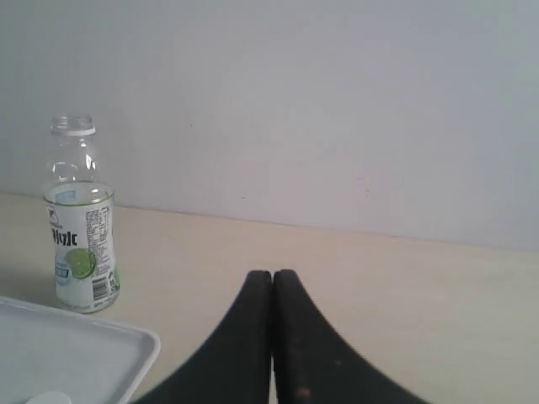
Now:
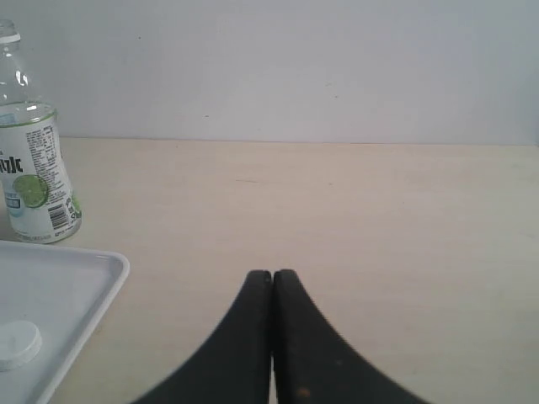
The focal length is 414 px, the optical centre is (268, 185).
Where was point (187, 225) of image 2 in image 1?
[216, 306]
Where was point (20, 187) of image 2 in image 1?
[71, 259]
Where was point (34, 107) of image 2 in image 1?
[97, 190]
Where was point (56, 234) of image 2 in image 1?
[95, 305]
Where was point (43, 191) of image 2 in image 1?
[91, 264]
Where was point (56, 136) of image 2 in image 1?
[110, 215]
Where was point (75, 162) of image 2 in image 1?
[117, 231]
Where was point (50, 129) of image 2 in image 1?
[106, 209]
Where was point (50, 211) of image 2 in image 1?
[93, 283]
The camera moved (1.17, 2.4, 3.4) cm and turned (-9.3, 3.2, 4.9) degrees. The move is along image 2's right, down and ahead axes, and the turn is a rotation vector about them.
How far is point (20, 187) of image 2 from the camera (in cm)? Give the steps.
Match in image 1: (71, 259)
Lens distortion: small
With the camera's turn undone = (71, 259) rotated by (9.3, -3.2, -4.9) degrees = (50, 210)
Disparity in x = 50 - 20 = 30 px
Pixels from centre = 50 - 268 = -218 px
Depth = (focal length · move right - pixels from centre · move ahead) / disparity = (414 · 1.17 - (-218) · 3.4) / 30 = (484.38 - (-741.2)) / 30 = 1225.58 / 30 = 40.9 cm
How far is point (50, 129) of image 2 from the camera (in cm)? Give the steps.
Match in image 1: (106, 209)
Lens distortion: small
With the camera's turn undone = (106, 209) rotated by (9.3, -3.2, -4.9) degrees = (78, 157)
Disparity in x = 78 - 50 = 28 px
Pixels from centre = 78 - 268 = -190 px
Depth = (focal length · move right - pixels from centre · move ahead) / disparity = (414 · 1.17 - (-190) · 3.4) / 28 = (484.38 - (-646)) / 28 = 1130.38 / 28 = 40.4 cm
